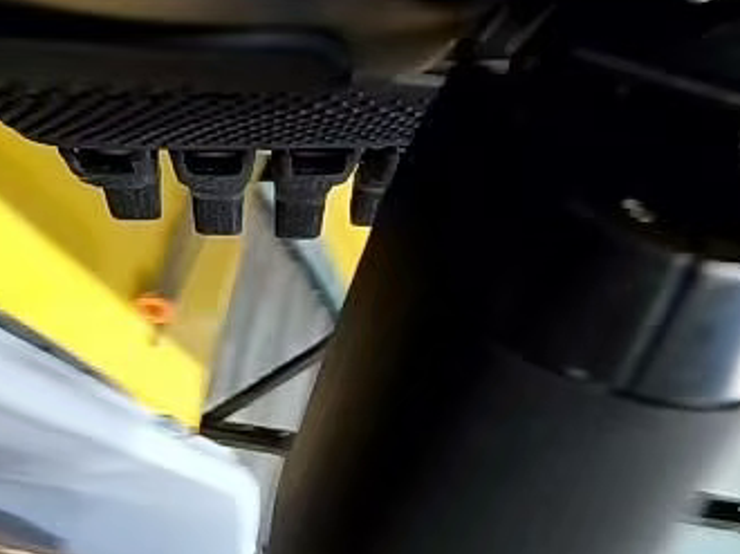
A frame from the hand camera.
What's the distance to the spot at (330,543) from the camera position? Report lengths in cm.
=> It's roughly 7.2 cm from the lens.
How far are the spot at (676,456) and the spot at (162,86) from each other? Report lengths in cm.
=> ~5.7 cm
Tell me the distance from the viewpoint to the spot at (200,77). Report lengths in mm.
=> I'd estimate 64 mm.
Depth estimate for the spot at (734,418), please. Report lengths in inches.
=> About 2.4 in from the camera.
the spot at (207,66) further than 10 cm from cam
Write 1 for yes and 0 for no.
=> 0
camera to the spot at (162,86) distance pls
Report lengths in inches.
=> Close to 2.6 in.
